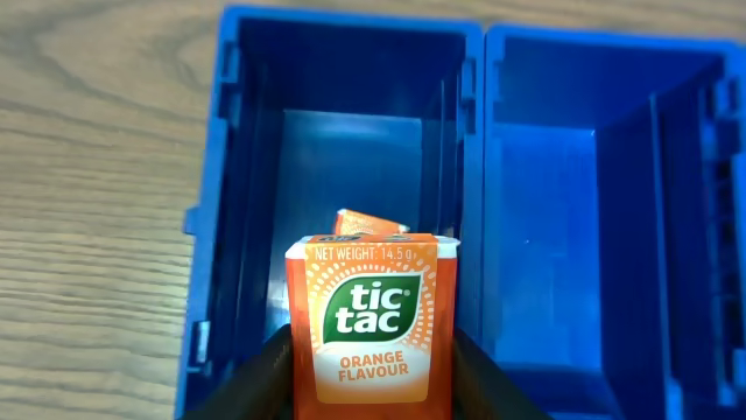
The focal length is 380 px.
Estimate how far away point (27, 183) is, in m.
0.214
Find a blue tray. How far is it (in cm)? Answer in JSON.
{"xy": [540, 141], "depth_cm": 21.7}
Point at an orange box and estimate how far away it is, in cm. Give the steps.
Position in the image: (371, 281)
Endpoints: (291, 326), (452, 326)
Apparent size = 452 − 291 = 161 px
Physical size ≈ 3.3 cm
Depth = focal length × physical size ÷ apparent size = 380 × 3.3 ÷ 161 = 7.8 cm
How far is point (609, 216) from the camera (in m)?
0.203
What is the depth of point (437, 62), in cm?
16.0
